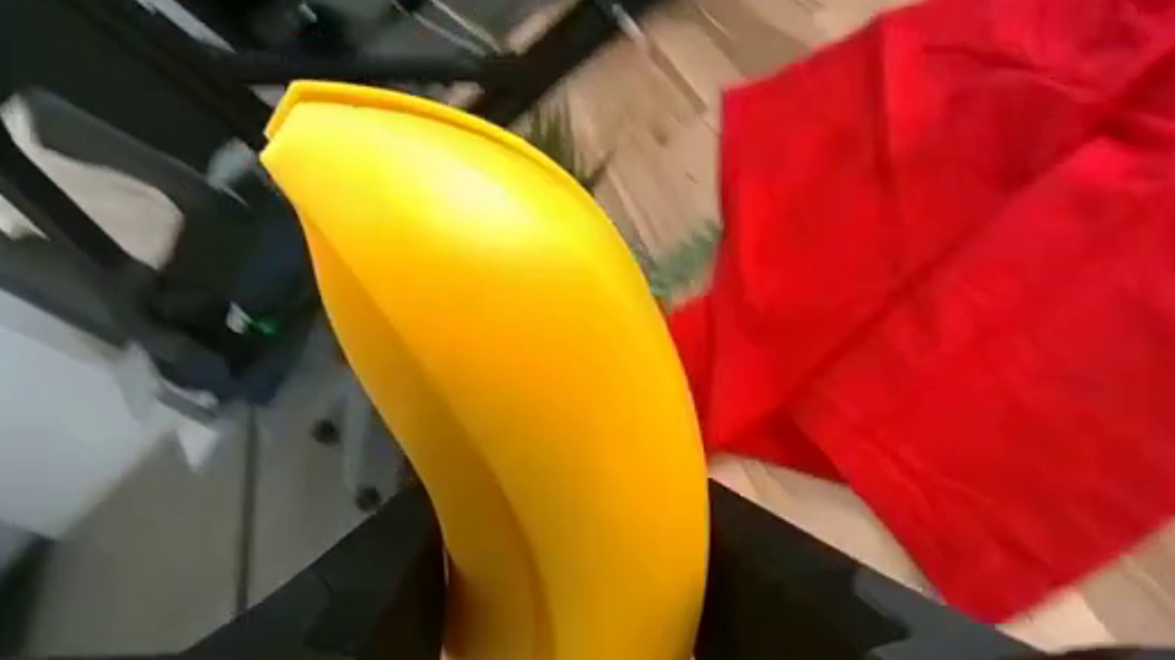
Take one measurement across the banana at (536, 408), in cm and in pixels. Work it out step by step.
Actual span ≈ 3.2 cm
Edges: (404, 445), (678, 369)
Span in pixels = √((678 - 404)² + (445 - 369)²) = 284 px
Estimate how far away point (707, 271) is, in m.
0.47
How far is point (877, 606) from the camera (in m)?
0.07
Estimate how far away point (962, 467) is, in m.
0.32
